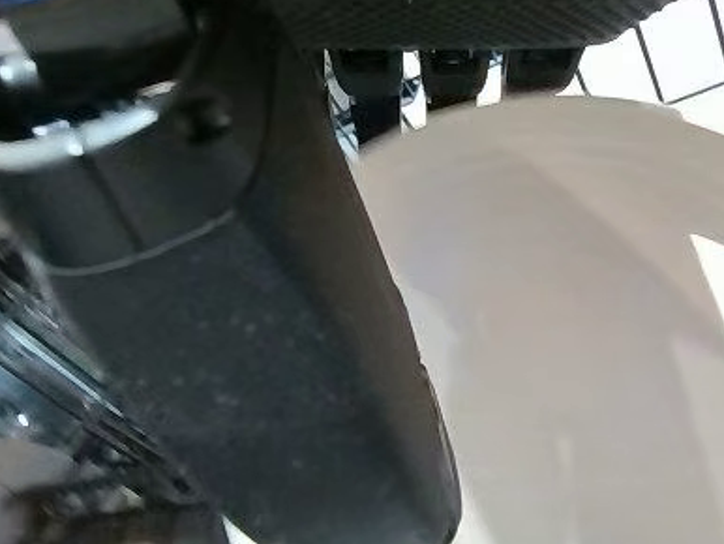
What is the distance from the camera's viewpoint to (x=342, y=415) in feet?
0.215

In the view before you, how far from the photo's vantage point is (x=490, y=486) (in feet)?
0.521

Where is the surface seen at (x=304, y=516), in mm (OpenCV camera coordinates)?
(-8, 33, 78)

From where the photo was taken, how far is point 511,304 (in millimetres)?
150

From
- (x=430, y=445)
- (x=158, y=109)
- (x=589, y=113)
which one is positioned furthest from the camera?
(x=589, y=113)

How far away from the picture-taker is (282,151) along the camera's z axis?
5.3 cm

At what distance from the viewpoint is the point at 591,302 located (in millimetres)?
143

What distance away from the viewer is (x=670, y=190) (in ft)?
0.402

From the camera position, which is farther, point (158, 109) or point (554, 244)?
point (554, 244)

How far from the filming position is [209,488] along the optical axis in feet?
0.243

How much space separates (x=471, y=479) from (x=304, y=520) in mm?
94

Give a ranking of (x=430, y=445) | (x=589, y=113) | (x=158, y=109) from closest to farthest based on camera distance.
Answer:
(x=158, y=109), (x=430, y=445), (x=589, y=113)

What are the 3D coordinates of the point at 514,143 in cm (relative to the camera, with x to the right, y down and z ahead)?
(3.7, -3.1, 13.4)

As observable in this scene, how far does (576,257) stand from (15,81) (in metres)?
0.124

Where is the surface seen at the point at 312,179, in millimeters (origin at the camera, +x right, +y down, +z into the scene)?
(-5, -9, 57)

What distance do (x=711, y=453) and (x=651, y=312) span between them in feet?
0.125

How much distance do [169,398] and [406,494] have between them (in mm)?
35

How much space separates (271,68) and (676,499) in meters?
0.146

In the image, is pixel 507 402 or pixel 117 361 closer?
pixel 117 361

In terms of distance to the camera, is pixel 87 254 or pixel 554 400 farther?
pixel 554 400

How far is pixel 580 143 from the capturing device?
12.9 cm

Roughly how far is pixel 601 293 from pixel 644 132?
42 mm

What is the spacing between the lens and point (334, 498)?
75 millimetres
